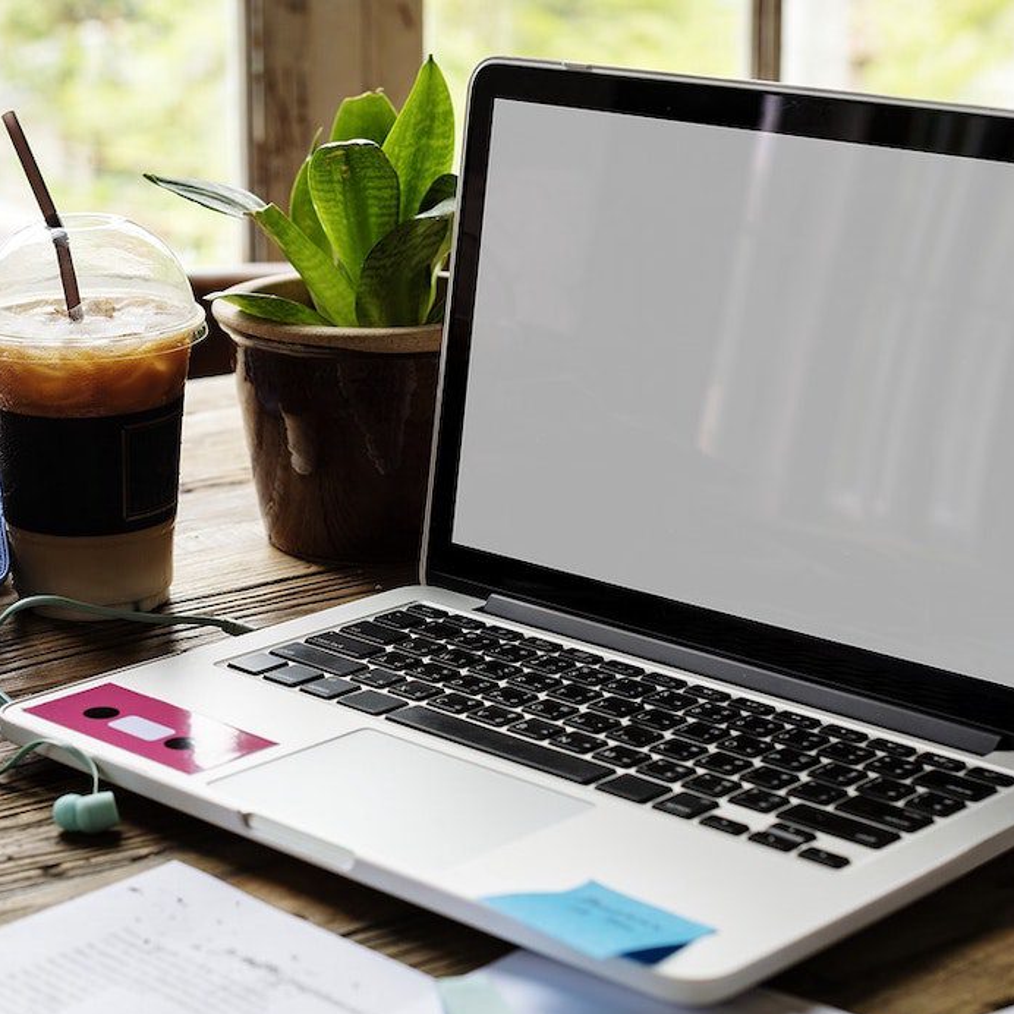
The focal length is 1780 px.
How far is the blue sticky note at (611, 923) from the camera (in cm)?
60.9
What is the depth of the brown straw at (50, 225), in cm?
96.0
